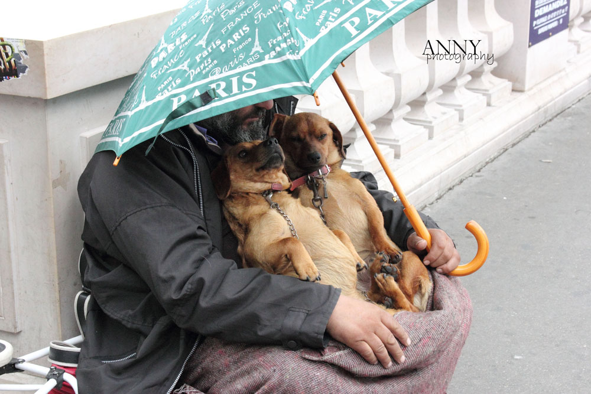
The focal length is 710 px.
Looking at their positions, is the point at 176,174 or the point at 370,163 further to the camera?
the point at 370,163

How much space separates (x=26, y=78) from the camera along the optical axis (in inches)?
87.1

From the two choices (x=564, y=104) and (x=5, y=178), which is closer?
(x=5, y=178)

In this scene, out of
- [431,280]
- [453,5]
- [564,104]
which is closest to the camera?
[431,280]

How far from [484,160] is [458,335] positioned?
349 cm

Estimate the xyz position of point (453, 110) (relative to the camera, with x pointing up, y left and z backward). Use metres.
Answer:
(0.66, -1.20, -5.40)

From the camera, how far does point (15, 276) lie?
2471 mm

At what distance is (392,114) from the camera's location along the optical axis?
15.5ft

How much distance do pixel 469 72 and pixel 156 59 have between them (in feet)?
13.6

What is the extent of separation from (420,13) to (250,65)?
10.8ft

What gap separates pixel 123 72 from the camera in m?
2.47

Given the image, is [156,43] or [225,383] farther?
[156,43]

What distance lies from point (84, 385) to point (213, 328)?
414mm

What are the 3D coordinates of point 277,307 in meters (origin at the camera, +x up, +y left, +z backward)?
(-0.32, 0.05, -2.05)

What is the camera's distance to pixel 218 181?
237 cm

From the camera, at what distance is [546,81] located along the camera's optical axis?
6488 millimetres

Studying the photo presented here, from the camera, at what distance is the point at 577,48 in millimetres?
7508

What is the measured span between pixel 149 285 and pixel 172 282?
10 centimetres

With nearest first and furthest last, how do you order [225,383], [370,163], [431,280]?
[225,383]
[431,280]
[370,163]

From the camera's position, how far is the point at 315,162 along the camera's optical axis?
276 cm

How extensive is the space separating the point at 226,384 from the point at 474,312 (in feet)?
6.28

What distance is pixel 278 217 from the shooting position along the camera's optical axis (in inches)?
97.7

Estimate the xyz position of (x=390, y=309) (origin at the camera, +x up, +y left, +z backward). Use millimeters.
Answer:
(-382, -323, -2406)
